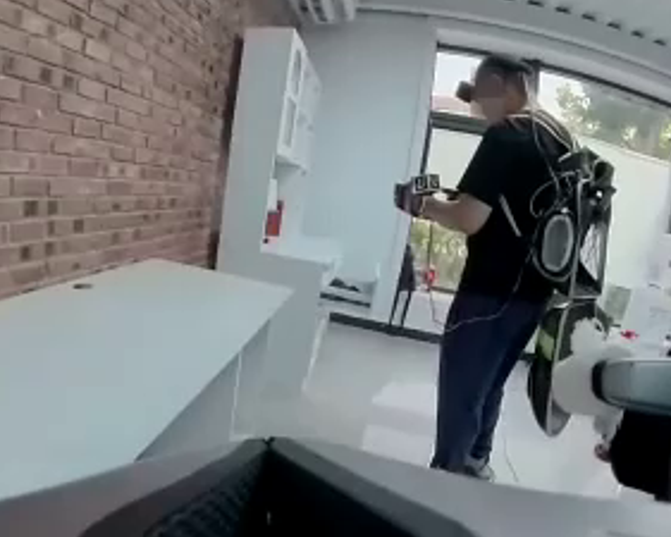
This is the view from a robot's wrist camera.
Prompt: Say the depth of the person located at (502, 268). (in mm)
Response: The range from the camera to the person located at (502, 268) is 1114 millimetres.

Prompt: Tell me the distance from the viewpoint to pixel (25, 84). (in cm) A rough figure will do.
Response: The depth of pixel (25, 84) is 61 centimetres.

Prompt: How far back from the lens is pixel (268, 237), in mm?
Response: Measured from the camera, pixel (268, 237) is 2319 millimetres away.

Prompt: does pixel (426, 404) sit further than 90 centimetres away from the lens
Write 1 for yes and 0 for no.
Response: 1

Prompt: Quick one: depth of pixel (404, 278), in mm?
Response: In camera coordinates, pixel (404, 278) has a depth of 3359 millimetres.

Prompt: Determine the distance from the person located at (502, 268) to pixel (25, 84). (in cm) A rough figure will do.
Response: The segment joining the person located at (502, 268) and pixel (25, 84) has a length of 143 centimetres.

